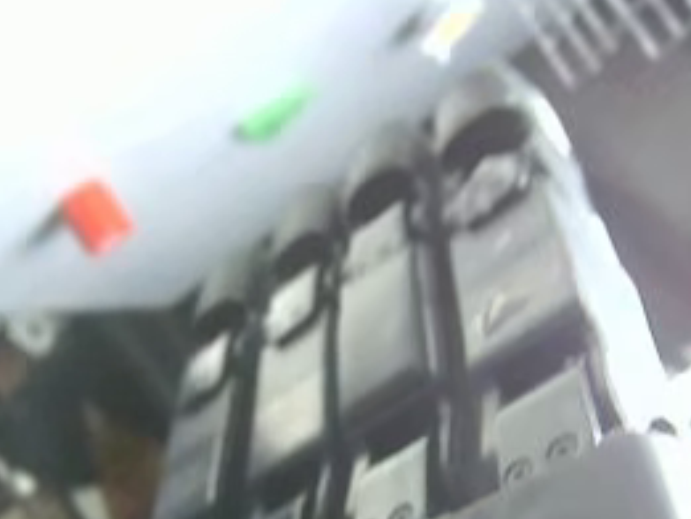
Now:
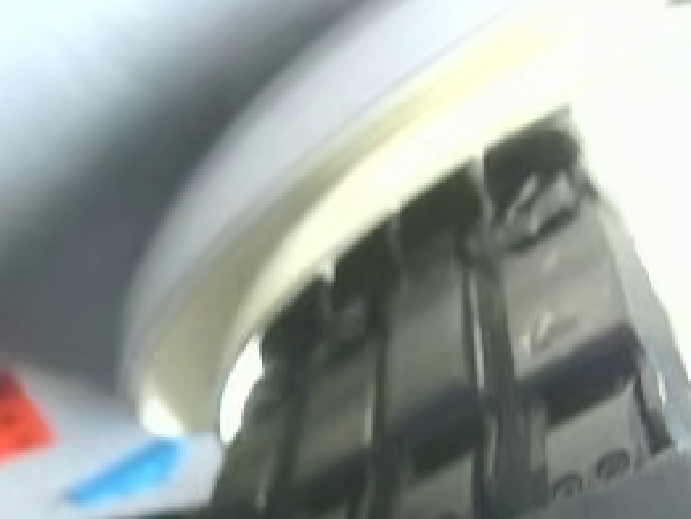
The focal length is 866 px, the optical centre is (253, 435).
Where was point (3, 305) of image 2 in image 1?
out of view
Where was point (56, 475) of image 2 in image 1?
out of view
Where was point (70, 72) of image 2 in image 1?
out of view
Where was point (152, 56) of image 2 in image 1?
out of view
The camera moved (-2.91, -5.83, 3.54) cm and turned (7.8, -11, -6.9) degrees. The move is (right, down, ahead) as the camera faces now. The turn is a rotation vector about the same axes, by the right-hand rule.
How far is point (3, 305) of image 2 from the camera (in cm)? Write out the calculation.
Match in image 1: out of view, so can't triangulate
Depth ~ 18.1 cm
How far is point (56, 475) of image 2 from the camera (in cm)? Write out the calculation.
Match in image 1: out of view, so can't triangulate
Depth ~ 32.6 cm
